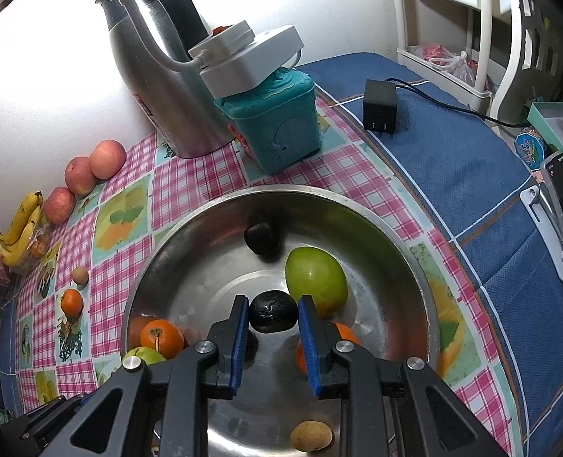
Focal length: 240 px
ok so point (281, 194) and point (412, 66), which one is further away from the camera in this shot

point (412, 66)

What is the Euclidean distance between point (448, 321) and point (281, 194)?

162 mm

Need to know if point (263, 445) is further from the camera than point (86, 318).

no

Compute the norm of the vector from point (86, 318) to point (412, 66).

695 mm

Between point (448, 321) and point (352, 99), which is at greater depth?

point (352, 99)

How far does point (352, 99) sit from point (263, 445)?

389 mm

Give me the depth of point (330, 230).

178 mm

